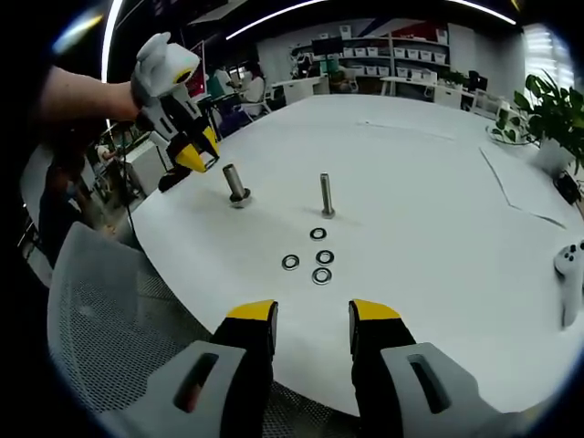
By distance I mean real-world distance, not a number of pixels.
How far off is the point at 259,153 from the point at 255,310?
0.42 m

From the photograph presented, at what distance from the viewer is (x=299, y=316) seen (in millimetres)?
160

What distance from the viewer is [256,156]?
435 millimetres

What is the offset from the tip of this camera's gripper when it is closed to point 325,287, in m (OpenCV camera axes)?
(0.009, 0.013, 0.049)

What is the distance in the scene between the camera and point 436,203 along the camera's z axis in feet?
0.75

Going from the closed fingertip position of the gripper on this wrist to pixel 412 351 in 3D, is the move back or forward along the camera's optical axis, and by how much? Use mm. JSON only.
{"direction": "back", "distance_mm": 76}

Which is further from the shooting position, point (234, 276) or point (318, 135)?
point (318, 135)

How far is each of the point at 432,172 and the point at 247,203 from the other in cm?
32.1

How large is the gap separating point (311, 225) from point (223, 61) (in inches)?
185.13

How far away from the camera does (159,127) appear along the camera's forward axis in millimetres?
169

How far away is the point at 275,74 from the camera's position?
12.315 feet

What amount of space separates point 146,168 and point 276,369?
6.654 feet

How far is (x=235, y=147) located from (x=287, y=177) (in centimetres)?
29.9

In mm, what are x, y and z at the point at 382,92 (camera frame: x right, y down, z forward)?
(1290, -2068, 2512)

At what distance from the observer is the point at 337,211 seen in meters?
0.25

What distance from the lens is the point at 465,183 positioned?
0.810ft

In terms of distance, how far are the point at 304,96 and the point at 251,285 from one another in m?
3.85

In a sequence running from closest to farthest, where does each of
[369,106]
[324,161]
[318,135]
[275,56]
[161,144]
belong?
[161,144] < [324,161] < [318,135] < [369,106] < [275,56]

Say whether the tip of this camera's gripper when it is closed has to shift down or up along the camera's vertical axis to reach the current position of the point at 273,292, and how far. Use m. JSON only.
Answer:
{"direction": "down", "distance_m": 0.020}

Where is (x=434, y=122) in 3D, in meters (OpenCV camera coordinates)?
(0.439, -0.320, 0.483)

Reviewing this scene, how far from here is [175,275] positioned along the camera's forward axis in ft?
0.70

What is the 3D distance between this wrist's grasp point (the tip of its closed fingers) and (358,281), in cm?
6.3

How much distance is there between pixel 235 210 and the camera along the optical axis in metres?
0.29

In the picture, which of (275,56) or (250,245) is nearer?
(250,245)

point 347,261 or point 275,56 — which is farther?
point 275,56

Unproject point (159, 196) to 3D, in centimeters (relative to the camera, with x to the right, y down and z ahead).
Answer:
(-39.5, -5.7, 41.3)

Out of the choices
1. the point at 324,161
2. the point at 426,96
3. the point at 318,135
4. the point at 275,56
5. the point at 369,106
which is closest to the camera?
the point at 324,161
